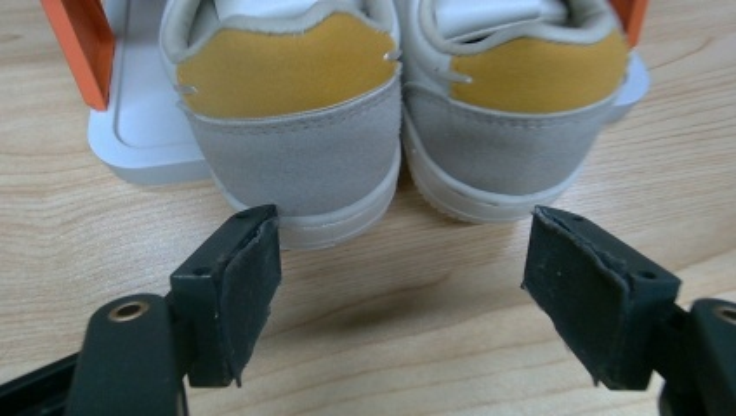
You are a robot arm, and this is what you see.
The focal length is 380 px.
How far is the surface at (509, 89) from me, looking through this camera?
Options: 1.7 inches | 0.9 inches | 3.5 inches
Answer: 3.5 inches
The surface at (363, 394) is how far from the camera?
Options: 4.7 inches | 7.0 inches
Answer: 4.7 inches
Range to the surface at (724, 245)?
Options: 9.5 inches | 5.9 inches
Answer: 5.9 inches
